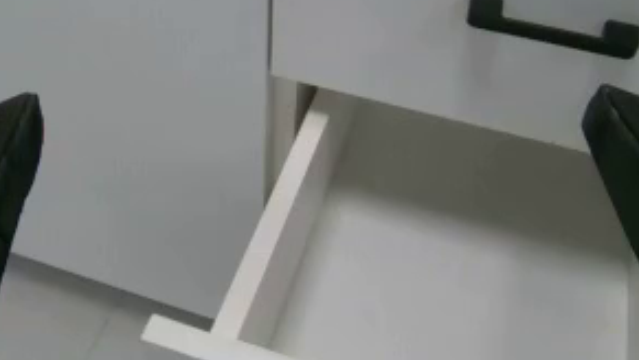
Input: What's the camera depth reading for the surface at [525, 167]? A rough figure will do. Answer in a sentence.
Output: The camera is separated from the surface at [525, 167] by 73cm.
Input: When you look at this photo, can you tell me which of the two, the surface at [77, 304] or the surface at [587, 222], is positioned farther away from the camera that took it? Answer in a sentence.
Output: Of the surface at [77, 304] and the surface at [587, 222], the one with the larger depth is the surface at [77, 304].
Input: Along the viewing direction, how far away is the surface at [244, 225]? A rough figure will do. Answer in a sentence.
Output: Measured from the camera, the surface at [244, 225] is 70cm away.
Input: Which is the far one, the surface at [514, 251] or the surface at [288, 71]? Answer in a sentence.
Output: Comparing how far the surface at [514, 251] and the surface at [288, 71] are from the camera, the farther is the surface at [514, 251].
